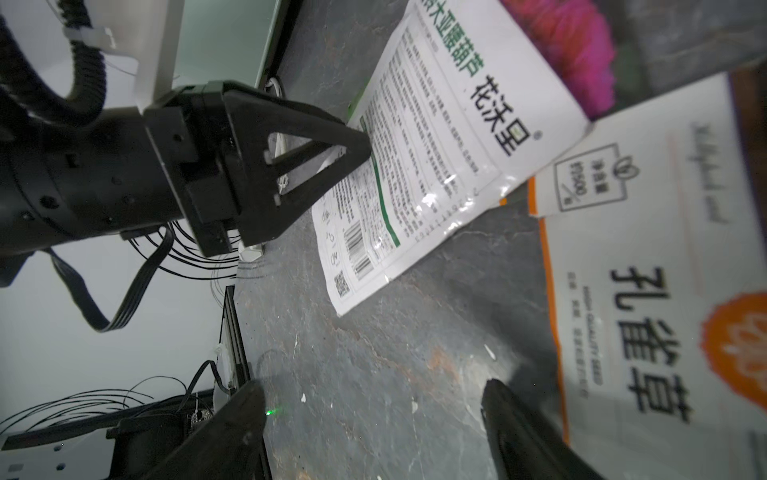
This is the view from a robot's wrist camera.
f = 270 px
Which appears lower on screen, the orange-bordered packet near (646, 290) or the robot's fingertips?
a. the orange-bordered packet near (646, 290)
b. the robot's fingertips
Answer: b.
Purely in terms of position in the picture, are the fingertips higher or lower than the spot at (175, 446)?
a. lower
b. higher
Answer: b.
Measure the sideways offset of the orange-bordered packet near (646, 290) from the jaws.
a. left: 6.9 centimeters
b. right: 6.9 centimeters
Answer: b.
